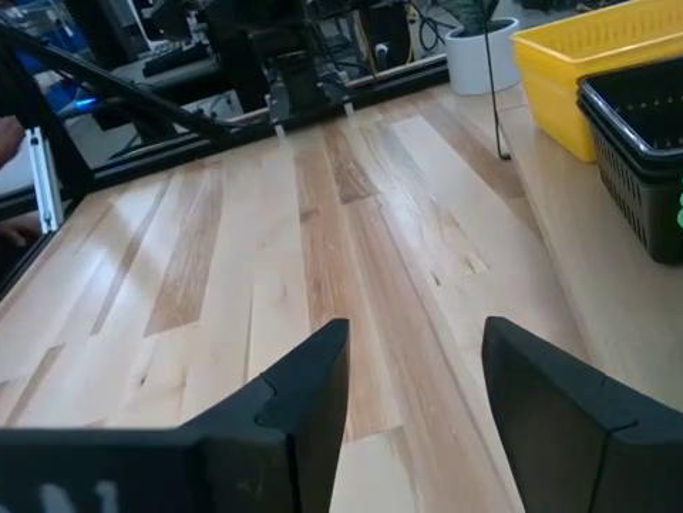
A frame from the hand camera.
### Which is nearer to the camera, would you say: pixel [552, 389] or pixel [182, 94]?
pixel [552, 389]

### camera to pixel [466, 218] distance pls
about 357 millimetres

### Estimate depth: pixel [608, 318].
about 190 millimetres

### need distance pixel [608, 318] to pixel [182, 94]
about 1169 millimetres

